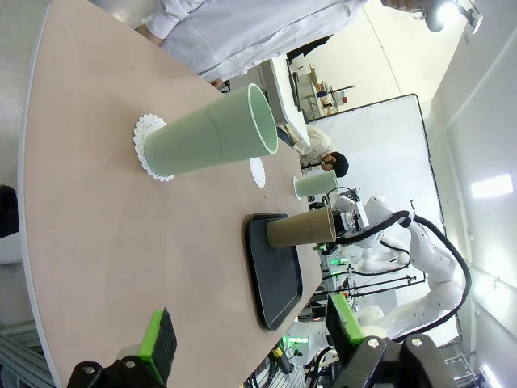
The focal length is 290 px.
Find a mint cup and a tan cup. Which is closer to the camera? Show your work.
Mint cup: pixel (232, 129), depth ≈ 30.7 cm
Tan cup: pixel (311, 226), depth ≈ 66.0 cm
Comparison: 30.7 < 66.0
Closer: mint cup
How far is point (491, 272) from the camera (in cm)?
250.6
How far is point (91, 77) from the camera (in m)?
0.290
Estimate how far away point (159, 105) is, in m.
0.414
